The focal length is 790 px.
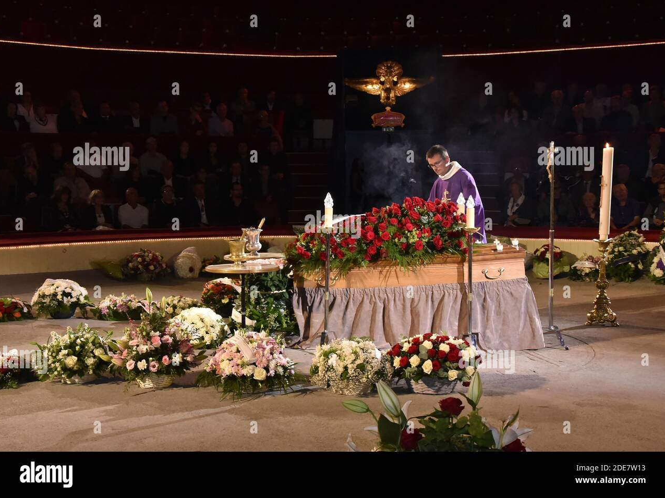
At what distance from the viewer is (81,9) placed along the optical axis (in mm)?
14338

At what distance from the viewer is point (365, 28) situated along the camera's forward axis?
15.0m

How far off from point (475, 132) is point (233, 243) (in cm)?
890

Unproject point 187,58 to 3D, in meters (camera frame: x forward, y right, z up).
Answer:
(15.63, -2.85, 3.76)

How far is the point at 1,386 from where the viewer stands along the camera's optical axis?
19.1 ft

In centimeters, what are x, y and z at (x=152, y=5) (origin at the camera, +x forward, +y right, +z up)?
(1524, -346, 468)

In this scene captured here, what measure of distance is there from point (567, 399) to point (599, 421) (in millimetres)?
516

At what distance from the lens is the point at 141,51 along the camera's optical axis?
14572mm

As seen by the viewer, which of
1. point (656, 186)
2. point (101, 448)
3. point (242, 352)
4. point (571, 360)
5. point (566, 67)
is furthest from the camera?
point (566, 67)

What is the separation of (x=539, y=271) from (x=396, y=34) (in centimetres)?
575

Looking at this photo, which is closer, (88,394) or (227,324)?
(88,394)

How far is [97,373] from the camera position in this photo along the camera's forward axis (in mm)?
5938

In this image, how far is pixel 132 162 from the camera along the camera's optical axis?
1315 centimetres

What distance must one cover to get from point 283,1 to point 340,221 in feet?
32.9

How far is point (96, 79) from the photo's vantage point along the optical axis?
49.4ft

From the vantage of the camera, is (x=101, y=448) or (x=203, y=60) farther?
(x=203, y=60)

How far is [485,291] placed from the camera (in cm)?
703

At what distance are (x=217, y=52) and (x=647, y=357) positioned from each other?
1039 cm

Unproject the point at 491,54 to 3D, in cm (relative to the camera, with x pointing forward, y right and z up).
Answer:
(1503, 300, 369)

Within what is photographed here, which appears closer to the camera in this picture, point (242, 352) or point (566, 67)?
point (242, 352)

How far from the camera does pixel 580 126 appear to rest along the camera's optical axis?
1346cm

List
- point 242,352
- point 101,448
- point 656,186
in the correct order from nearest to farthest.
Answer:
point 101,448 → point 242,352 → point 656,186

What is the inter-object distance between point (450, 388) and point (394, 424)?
2.82 metres
